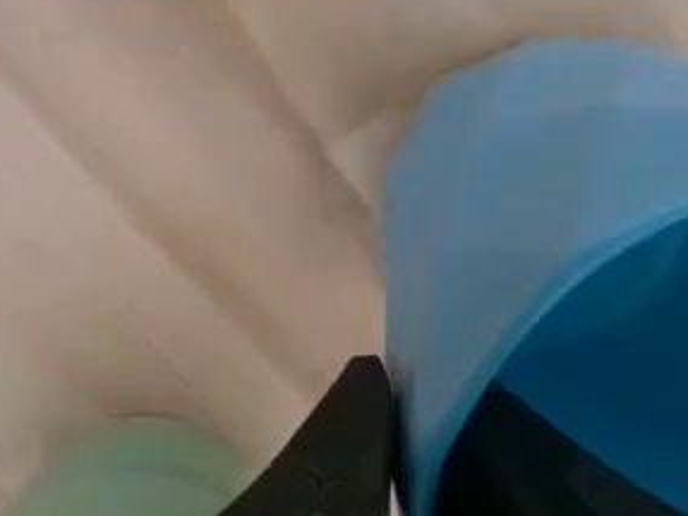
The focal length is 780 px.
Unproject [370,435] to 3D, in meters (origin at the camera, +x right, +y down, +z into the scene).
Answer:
(0.003, 0.018, 0.079)

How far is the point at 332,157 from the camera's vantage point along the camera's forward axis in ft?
0.565

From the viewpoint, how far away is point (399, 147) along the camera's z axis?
6.62 inches

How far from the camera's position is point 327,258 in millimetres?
186

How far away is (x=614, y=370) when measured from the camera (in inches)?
6.08

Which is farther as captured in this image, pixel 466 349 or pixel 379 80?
pixel 379 80

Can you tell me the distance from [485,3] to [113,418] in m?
0.140

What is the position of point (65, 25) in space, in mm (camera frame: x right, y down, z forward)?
(-55, -46, 153)

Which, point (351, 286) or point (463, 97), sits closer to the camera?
point (463, 97)

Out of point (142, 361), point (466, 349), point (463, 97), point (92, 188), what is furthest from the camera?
point (142, 361)

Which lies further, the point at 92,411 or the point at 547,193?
the point at 92,411

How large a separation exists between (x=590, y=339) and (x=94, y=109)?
0.114 m

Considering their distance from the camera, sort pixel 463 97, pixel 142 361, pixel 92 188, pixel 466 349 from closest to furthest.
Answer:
pixel 466 349, pixel 463 97, pixel 92 188, pixel 142 361

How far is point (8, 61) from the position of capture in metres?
0.156

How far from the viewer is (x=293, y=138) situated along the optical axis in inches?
6.66

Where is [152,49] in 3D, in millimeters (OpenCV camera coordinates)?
(-39, -42, 157)

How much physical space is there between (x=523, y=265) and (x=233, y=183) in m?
0.104

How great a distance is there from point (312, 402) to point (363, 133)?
78mm

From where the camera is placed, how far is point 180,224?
178mm

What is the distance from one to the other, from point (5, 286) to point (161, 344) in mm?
39

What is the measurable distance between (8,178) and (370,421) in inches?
4.74

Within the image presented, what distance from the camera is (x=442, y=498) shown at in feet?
0.278

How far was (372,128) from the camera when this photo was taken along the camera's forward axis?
16.9 centimetres
